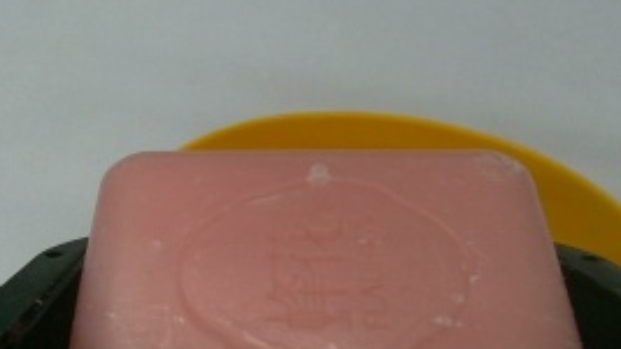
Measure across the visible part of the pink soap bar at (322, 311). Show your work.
Real span ≈ 7.1 cm
Edge pixels: (76, 315), (569, 308)
Span in the image = √((569 − 76)² + (315 − 308)²) = 493 px
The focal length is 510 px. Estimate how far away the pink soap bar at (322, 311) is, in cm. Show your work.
Distance from the camera = focal length × real span / span in the image = 510 × 7.1 / 493 = 7.3 cm
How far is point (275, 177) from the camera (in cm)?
8.2
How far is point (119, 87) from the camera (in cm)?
21.0
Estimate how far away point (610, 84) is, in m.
0.18
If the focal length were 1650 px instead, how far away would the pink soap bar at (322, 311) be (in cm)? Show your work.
Distance from the camera = focal length × real span / span in the image = 1650 × 7.1 / 493 = 23.8 cm
